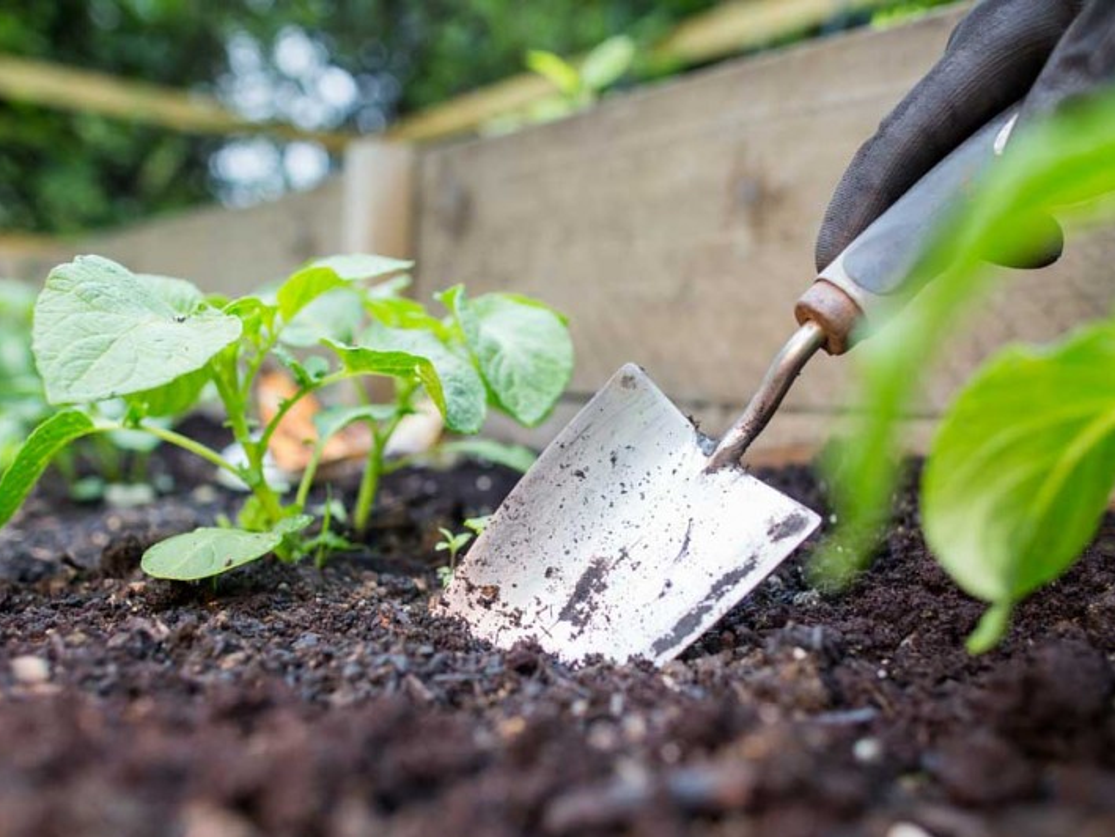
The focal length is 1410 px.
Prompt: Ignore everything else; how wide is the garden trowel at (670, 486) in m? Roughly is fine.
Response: 0.09 meters

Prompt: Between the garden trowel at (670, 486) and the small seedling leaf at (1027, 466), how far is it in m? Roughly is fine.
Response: 0.19 meters

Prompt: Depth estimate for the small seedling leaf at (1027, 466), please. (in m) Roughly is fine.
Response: 0.32 meters

